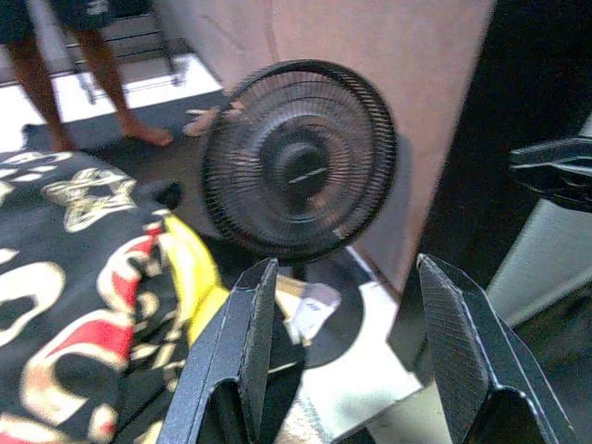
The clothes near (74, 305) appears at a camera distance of 201mm.
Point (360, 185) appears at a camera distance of 661mm.
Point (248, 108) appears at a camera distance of 539mm.
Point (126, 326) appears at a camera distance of 202mm.
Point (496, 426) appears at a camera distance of 70mm.
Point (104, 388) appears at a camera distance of 187mm.
